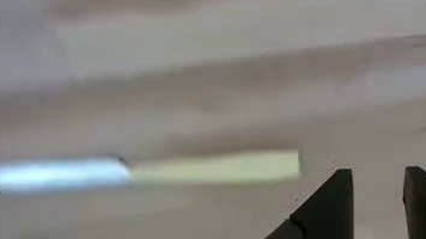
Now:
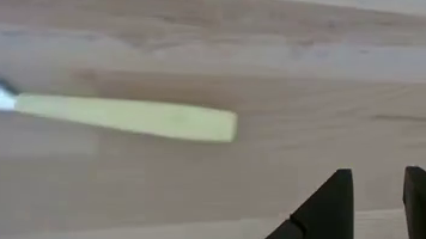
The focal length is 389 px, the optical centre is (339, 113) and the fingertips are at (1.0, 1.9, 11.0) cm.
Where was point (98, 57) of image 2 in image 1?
[182, 126]
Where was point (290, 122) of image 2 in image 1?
[345, 149]
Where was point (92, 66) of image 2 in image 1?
[179, 134]
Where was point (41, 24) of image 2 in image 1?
[138, 110]
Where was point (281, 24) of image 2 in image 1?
[322, 67]
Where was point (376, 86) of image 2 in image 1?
[416, 102]
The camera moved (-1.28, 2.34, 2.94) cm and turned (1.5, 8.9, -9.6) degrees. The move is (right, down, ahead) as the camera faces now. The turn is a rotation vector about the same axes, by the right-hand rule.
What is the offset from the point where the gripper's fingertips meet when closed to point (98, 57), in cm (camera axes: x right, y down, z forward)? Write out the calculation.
In image 1: (182, 126)
Lens distortion: small
Without the rotation = (182, 126) rotated by (-1.5, -8.9, 9.6) degrees = (106, 104)
Disparity in y = 104 - 57 = 47 px
Pixels from centre = 104 - 113 = -9 px
Depth = (focal length × move down - pixels from centre × move ahead) / disparity = (389 × 2.34 - (-9) × 2.94) / 47 = (910.26 - (-26.46)) / 47 = 936.72 / 47 = 19.9 cm
Right of the camera = (x - centre x) × depth / focal length = (98 - 339) × 19.9 / 389 = -12.3 cm
Down from the camera = (y - centre y) × depth / focal length = (57 - 113) × 19.9 / 389 = -2.9 cm
Offset = (right, down, depth) - fingertips = (-12.3, -2.9, 19.9) - (1.0, 1.9, 11.0) = (-13.3, -4.8, 8.9) cm
Would closing now pinch that exact spot? no
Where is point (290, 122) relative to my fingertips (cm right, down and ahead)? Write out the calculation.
In image 1: (345, 149)
Lens distortion: small
Without the rotation = (345, 149) rotated by (-1.5, -8.9, 9.6) degrees = (277, 155)
Disparity in y = 155 - 122 = 33 px
Pixels from centre = 155 - 113 = 42 px
Depth = (focal length × move down - pixels from centre × move ahead) / disparity = (389 × 2.34 - 42 × 2.94) / 33 = (910.26 - 123.48) / 33 = 786.78 / 33 = 23.8 cm
Right of the camera = (x - centre x) × depth / focal length = (290 - 339) × 23.8 / 389 = -3.0 cm
Down from the camera = (y - centre y) × depth / focal length = (122 - 113) × 23.8 / 389 = 0.6 cm
Offset = (right, down, depth) - fingertips = (-3.0, 0.6, 23.8) - (1.0, 1.9, 11.0) = (-4.0, -1.3, 12.8) cm
Would closing now pinch that exact spot? no
